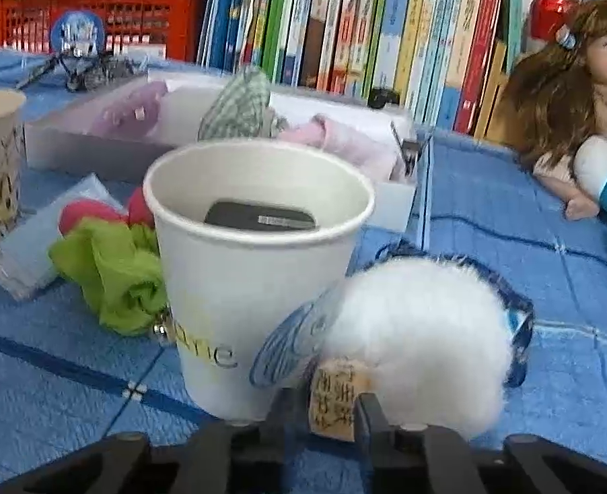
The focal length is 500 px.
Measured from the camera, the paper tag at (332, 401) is 17cm away.
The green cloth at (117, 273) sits 18cm from the camera.
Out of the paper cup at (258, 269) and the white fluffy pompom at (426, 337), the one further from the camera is the white fluffy pompom.
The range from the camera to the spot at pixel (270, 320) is 16cm.
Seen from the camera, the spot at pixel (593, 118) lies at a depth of 43cm.
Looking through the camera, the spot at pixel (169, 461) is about 8cm away.
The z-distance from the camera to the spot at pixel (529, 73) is 48cm.
